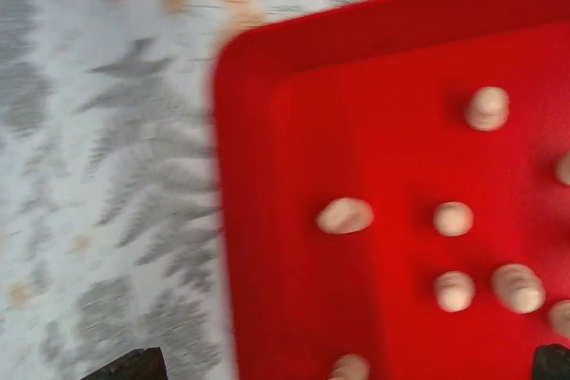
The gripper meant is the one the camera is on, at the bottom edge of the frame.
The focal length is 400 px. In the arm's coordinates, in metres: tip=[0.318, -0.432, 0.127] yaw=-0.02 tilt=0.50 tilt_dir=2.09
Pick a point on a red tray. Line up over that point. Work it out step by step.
Red tray: pixel (348, 83)
Spot straight below the gripper: (406, 289)
Gap right in the picture ≈ -0.027 m
Gap up in the picture ≈ 0.103 m
Picture right, in the arm's axes = (cos(yaw), sin(yaw)) = (cos(-0.02), sin(-0.02)) = (1.000, -0.020)
Picture up, in the arm's axes = (-sin(yaw), cos(yaw)) = (0.020, 1.000)
Move = gap right · picture right + gap up · picture up = -0.027 · (1.000, -0.020) + 0.103 · (0.020, 1.000) = (-0.025, 0.104) m
Target = tip + move = (0.318, -0.432) + (-0.025, 0.104) = (0.293, -0.328) m
Length of the move = √((-0.025)² + 0.104²) = 0.107 m
Already lined up (within 0.02 m)? 0.107 ≥ 0.02, so no
